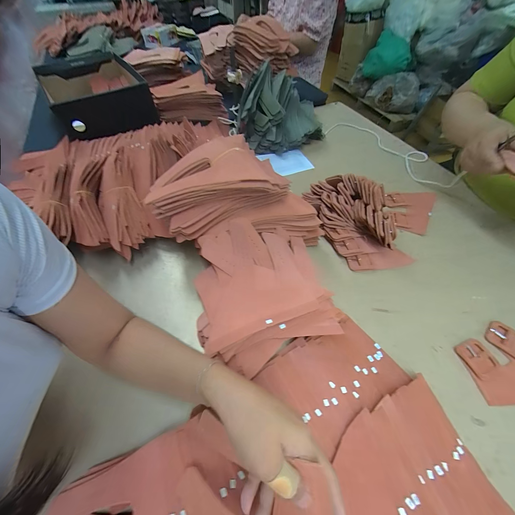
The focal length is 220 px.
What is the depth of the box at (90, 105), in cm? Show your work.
Endpoints: (49, 106), (146, 82)
Real size ~ 30.1 cm
Size in the image = sqrt((146 - 49)**2 + (106 - 82)**2) = 100 px
Depth = focal length * real size / size in the image = 220 * 30.1 / 100 = 66.2 cm
